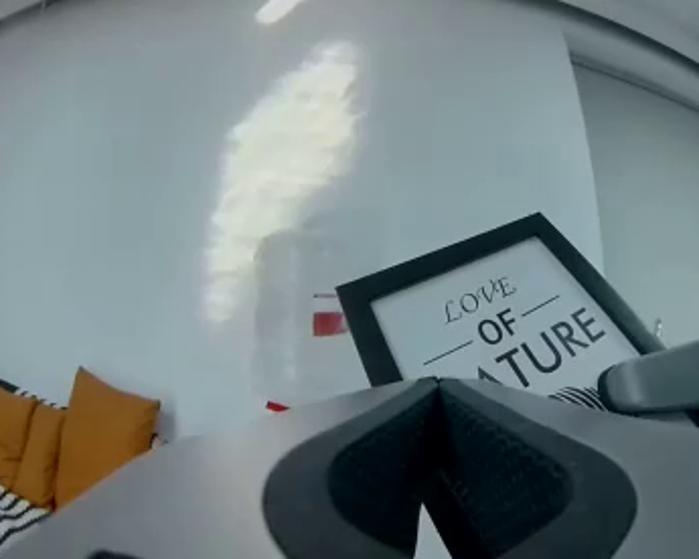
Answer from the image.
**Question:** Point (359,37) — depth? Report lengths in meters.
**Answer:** 1.094 m

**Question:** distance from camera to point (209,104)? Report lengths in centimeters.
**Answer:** 109.9 cm

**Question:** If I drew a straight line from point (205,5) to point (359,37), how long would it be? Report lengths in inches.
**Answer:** 32.0 in

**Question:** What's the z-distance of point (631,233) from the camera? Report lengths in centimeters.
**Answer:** 115.9 cm

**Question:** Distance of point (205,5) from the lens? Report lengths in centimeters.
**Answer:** 113.9 cm

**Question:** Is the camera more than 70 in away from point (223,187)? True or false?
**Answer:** false

